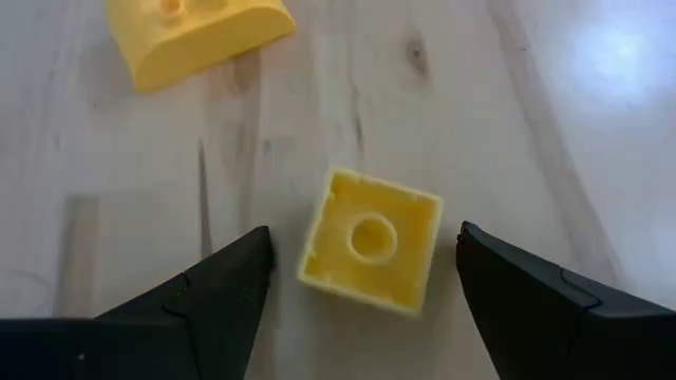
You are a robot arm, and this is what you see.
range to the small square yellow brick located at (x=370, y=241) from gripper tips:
1.5 cm
